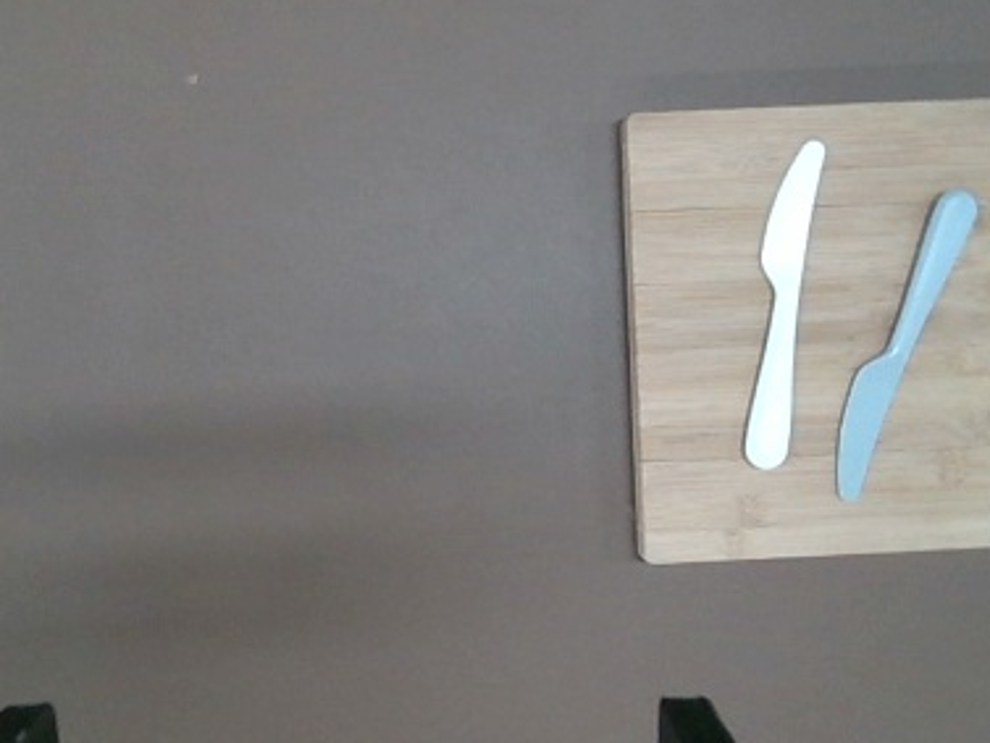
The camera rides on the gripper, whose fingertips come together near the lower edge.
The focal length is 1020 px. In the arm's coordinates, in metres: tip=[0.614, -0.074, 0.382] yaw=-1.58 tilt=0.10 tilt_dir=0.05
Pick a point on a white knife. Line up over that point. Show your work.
White knife: at (796, 198)
Where the gripper would land: (404, 450)
Error right in the image ≈ 0.207 m
Error up in the image ≈ 0.131 m
Image right, in the arm's axes = (cos(yaw), sin(yaw)) = (cos(-1.58), sin(-1.58)) = (-0.009, -1.000)
Image up, in the arm's axes = (-sin(yaw), cos(yaw)) = (1.000, -0.009)
Move = error right × image right + error up × image up = 0.207 × (-0.009, -1.000) + 0.131 × (1.000, -0.009) = (0.129, -0.208) m
Target = tip + move = (0.614, -0.074) + (0.129, -0.208) = (0.743, -0.282) m
Length of the move = √(0.129² + (-0.208)²) = 0.245 m
Lined up already (within 0.02 m)? 0.245 ≥ 0.02, so no
